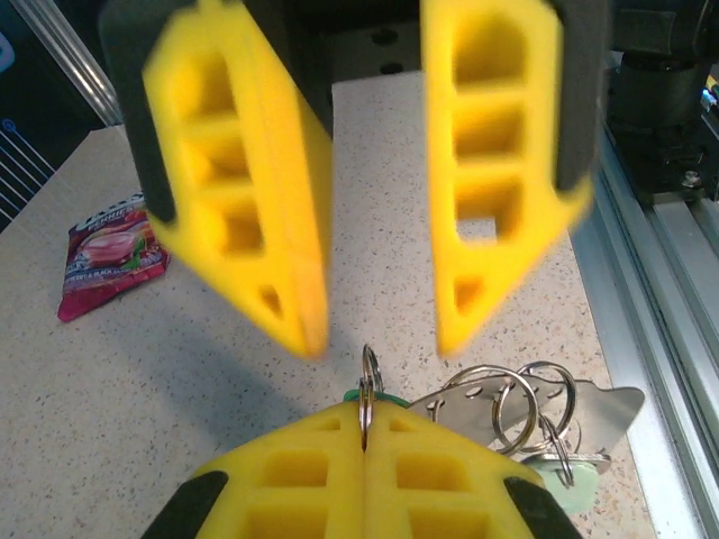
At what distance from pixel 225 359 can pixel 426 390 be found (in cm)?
16.3

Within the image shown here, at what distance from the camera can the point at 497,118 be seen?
68 millimetres

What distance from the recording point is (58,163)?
0.694 metres

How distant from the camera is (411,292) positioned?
34.1 centimetres

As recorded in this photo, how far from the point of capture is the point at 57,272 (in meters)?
0.496

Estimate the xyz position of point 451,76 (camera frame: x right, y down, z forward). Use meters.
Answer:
(0.013, -0.028, 0.064)

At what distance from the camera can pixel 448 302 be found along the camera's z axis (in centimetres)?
7.4

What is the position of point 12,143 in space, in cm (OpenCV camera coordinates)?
(-50.2, -18.2, 62.7)

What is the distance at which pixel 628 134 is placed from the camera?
37.3 cm

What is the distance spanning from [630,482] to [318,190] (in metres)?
0.230

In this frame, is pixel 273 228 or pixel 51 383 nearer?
pixel 273 228

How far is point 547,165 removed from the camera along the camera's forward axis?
6.7 centimetres

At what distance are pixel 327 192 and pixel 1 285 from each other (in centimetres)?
57.4

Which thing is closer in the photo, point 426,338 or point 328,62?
point 328,62

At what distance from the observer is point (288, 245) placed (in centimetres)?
7.7

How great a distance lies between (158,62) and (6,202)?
71.6 centimetres

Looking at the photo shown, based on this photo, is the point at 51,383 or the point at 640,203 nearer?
the point at 640,203
